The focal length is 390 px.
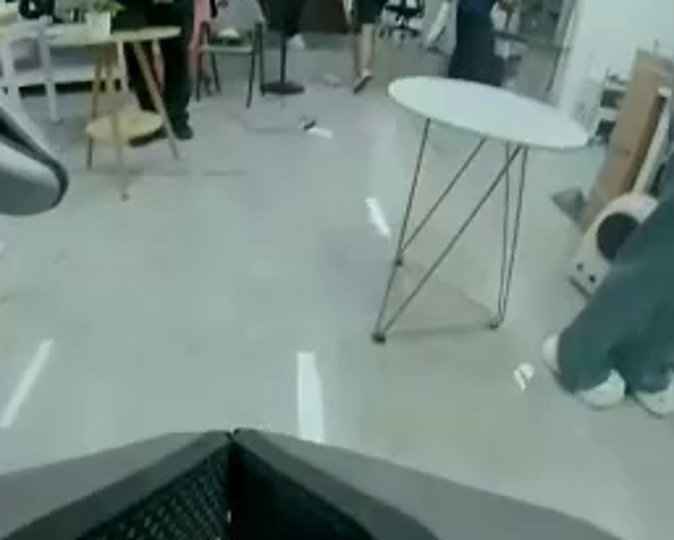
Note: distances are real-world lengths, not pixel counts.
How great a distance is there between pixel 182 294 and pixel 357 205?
951mm

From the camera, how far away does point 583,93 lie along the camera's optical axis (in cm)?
317.7

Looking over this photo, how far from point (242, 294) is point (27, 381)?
2.347ft

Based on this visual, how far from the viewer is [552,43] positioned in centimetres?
305.8

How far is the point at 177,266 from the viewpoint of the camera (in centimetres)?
133.9

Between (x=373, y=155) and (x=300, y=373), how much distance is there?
5.358 ft

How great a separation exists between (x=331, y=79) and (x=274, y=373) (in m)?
3.592

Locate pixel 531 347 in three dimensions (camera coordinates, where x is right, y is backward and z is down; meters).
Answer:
(0.638, -1.297, 0.253)

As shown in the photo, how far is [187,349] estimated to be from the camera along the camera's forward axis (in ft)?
3.515

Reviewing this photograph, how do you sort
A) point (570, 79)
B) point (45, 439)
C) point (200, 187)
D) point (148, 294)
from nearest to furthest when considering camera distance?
point (45, 439)
point (148, 294)
point (200, 187)
point (570, 79)

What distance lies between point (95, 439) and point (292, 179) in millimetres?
1529

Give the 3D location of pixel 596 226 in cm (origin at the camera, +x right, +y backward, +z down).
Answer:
(100.8, -147.5, -14.8)

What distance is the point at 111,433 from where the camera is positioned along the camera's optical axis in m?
0.823

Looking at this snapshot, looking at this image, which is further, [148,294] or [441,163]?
[441,163]

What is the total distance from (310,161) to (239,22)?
5.233ft

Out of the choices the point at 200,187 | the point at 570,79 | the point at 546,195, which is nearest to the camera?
the point at 200,187

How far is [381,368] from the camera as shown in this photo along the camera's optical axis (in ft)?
3.771

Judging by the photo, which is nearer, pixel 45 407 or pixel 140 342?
pixel 45 407

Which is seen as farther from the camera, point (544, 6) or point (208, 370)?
point (544, 6)

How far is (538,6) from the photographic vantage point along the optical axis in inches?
125.21

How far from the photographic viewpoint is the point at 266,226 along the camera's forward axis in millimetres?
1620

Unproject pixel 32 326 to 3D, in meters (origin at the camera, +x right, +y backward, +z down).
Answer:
(-0.933, -0.998, 0.199)

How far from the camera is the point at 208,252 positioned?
142.6 centimetres
